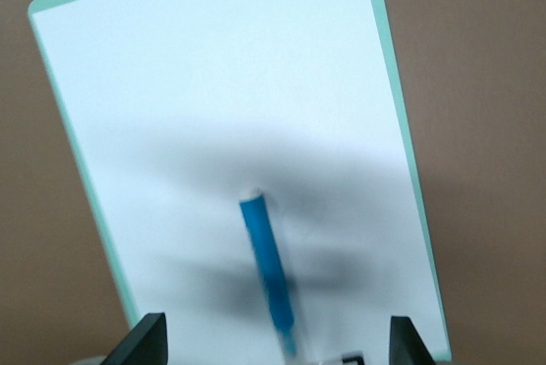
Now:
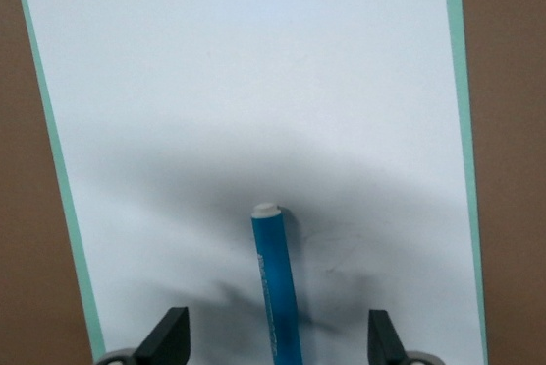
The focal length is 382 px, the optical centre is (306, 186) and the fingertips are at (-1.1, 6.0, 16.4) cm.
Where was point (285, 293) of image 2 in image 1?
[272, 260]
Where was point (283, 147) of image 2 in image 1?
[258, 141]
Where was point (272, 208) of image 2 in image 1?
[254, 191]
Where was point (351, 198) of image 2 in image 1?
[318, 177]
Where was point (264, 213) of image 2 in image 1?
[248, 197]
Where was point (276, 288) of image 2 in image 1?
[264, 256]
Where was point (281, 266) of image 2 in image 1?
[266, 238]
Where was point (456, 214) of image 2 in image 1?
[402, 182]
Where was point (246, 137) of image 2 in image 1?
[229, 135]
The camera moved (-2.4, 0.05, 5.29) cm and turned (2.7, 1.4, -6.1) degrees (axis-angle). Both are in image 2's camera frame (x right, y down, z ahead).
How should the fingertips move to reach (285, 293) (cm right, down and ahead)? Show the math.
Same point in image 1: (272, 260)
Lens distortion: small
Without the rotation = (272, 260) rotated by (-2.7, -1.4, 6.1) degrees = (253, 274)
Disparity in x = 253 - 285 = -32 px
Pixels from centre = 253 - 306 = -53 px
Depth = (focal length × move right - pixels from centre × move ahead) / disparity = (382 × (-2.4) - (-53) × 5.29) / (-32) = (-916.8 - (-280.37)) / (-32) = -636.43 / (-32) = 19.9 cm
Right of the camera = (x - centre x) × depth / focal length = (285 - 306) × 19.9 / 382 = -1.1 cm
Down from the camera = (y - centre y) × depth / focal length = (293 - 186) × 19.9 / 382 = 5.6 cm
Offset = (right, down, depth) - fingertips = (-1.1, 5.6, 19.9) - (-1.1, 6.0, 16.4) = (0.0, -0.4, 3.5) cm
Between the fingers? no
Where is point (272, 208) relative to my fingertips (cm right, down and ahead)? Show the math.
Same point in image 1: (254, 191)
Lens distortion: small
Without the rotation = (254, 191) rotated by (-2.7, -1.4, 6.1) degrees = (243, 203)
Disparity in x = 243 - 272 = -29 px
Pixels from centre = 243 - 306 = -63 px
Depth = (focal length × move right - pixels from centre × move ahead) / disparity = (382 × (-2.4) - (-63) × 5.29) / (-29) = (-916.8 - (-333.27)) / (-29) = -583.53 / (-29) = 20.1 cm
Right of the camera = (x - centre x) × depth / focal length = (272 - 306) × 20.1 / 382 = -1.8 cm
Down from the camera = (y - centre y) × depth / focal length = (208 - 186) × 20.1 / 382 = 1.2 cm
Offset = (right, down, depth) - fingertips = (-1.8, 1.2, 20.1) - (-1.1, 6.0, 16.4) = (-0.7, -4.8, 3.7) cm
Between the fingers? no
